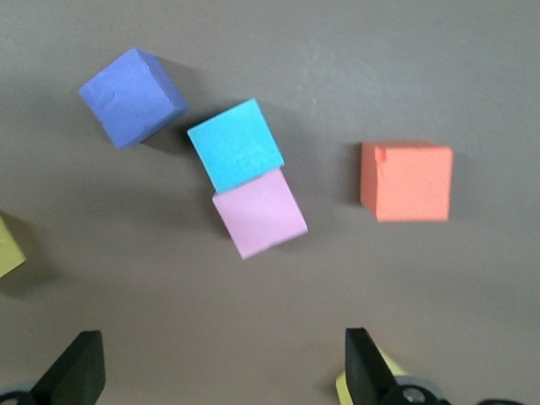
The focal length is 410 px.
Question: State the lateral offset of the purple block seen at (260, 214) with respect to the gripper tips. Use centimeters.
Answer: About 2.0 cm to the right, I think.

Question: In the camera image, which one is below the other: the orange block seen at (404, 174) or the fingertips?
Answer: In the camera image, the fingertips are below the orange block seen at (404, 174).

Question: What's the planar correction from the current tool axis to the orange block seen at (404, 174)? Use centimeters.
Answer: The alignment correction needed for the orange block seen at (404, 174) in the gripper frame is 13.5 cm to the right and 4.8 cm up.

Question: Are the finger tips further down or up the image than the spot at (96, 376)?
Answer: In the image, the finger tips appear further up.

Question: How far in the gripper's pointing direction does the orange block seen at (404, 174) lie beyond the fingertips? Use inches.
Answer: Approx. 6.8 in.

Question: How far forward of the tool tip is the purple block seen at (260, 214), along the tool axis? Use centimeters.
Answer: About 18.4 cm, forward only.

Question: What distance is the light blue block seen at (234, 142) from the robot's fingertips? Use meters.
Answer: The gap is 0.198 m.

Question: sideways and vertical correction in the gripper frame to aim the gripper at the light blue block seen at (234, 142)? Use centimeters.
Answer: Move the gripper 0.2 cm to the left and 7.3 cm up.

